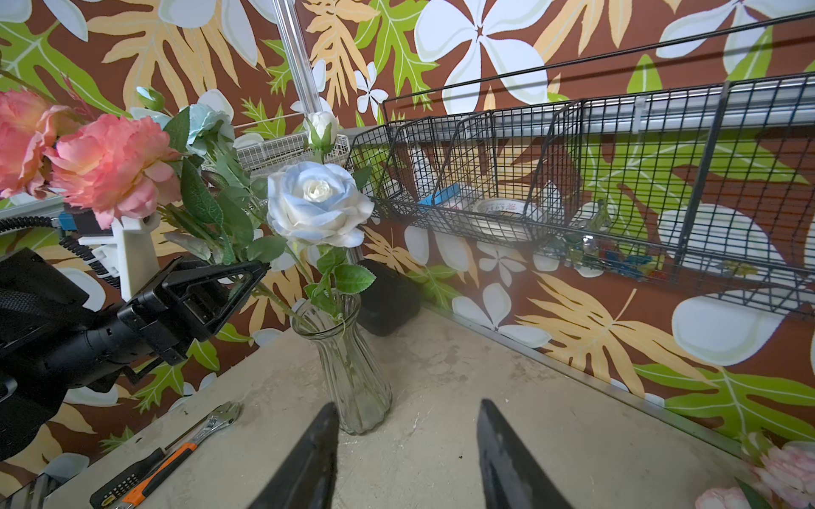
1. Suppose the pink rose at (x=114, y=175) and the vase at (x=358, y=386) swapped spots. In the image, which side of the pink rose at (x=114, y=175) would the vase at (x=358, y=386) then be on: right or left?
left
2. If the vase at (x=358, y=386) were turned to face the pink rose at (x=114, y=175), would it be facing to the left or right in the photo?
left
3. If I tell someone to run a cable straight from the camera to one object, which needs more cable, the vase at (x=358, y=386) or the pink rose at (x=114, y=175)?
the vase
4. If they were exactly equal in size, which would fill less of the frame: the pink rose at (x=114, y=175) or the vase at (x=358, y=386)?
the vase
